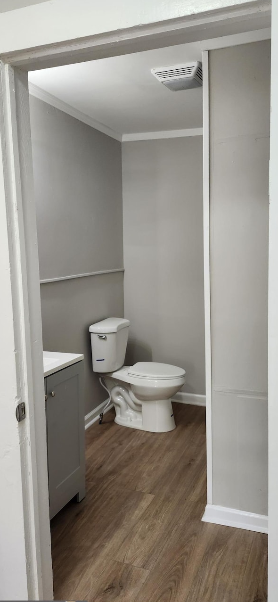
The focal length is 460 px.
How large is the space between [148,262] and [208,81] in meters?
2.05

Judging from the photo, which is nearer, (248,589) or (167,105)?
(248,589)

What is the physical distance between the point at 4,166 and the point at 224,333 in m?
1.35

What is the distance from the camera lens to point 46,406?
6.86 ft

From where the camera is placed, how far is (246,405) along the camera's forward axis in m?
2.19

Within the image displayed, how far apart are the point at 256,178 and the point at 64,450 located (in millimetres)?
1585

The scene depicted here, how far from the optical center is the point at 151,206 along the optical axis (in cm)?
398

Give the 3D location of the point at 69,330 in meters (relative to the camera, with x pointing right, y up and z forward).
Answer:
(-0.48, -0.21, 3.19)

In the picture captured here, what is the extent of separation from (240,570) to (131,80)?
2548 mm

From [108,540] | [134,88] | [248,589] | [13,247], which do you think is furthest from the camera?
[134,88]

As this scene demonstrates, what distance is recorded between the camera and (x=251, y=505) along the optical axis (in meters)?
2.23

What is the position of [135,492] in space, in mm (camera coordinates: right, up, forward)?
(-17, -1081, 2571)

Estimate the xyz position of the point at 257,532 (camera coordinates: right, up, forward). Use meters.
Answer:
(0.57, -1.12, 2.20)

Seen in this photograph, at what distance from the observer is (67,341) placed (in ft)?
10.4

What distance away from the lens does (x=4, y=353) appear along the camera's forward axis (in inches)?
51.3

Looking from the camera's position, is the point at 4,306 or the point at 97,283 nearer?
the point at 4,306

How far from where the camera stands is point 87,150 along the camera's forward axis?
339 centimetres

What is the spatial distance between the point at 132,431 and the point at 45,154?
6.72 ft

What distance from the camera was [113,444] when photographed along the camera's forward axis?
3200 mm

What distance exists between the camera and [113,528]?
2247mm

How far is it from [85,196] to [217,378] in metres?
1.80

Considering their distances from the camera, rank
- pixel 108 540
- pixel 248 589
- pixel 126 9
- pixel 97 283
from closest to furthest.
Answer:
1. pixel 126 9
2. pixel 248 589
3. pixel 108 540
4. pixel 97 283
